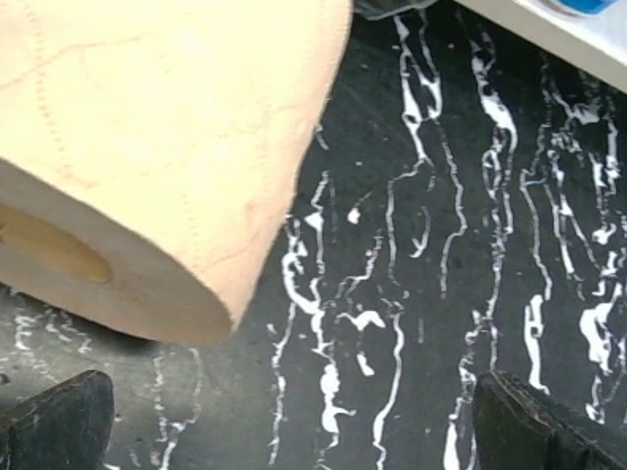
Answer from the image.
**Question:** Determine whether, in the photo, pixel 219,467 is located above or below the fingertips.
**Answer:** Below.

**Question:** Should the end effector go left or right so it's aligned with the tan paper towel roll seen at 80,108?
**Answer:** Left.

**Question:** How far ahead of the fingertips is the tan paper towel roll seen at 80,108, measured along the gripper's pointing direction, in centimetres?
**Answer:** 3.1 centimetres.

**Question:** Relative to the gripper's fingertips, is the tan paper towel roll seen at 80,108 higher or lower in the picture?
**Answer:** Higher.

